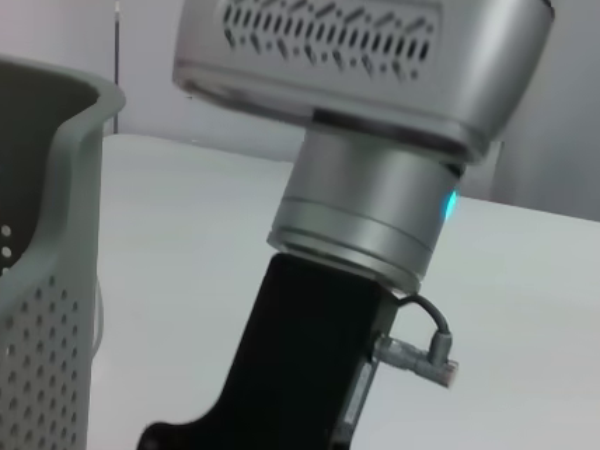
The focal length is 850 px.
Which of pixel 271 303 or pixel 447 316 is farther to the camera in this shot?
pixel 447 316

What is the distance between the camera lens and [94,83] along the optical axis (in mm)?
329

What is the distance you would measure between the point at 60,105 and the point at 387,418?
25.7 cm

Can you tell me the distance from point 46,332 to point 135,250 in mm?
358

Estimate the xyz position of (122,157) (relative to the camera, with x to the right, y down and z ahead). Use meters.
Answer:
(-0.172, -0.065, 0.828)

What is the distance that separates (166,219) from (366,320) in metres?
0.487

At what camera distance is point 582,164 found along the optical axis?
889 mm

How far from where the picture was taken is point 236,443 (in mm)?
243

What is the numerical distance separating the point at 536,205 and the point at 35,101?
0.662 m

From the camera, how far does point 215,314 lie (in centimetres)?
56.9

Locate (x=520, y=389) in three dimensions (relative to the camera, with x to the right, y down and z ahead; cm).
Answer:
(13.6, 10.1, 53.0)

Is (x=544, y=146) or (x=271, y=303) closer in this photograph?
(x=271, y=303)

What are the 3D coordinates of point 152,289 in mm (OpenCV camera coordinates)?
(-103, 45, 590)

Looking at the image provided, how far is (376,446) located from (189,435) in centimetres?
23.0

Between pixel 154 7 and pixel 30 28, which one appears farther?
pixel 154 7

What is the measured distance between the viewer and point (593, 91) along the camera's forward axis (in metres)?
0.860

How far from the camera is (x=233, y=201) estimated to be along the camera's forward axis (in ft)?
2.486

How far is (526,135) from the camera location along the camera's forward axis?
87.7cm

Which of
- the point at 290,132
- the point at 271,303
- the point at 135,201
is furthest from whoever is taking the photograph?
the point at 290,132

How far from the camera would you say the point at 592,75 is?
85.4 cm

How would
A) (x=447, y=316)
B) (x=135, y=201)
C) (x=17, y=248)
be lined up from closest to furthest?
(x=17, y=248) < (x=447, y=316) < (x=135, y=201)

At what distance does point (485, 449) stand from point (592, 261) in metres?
0.309

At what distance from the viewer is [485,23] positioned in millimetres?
206
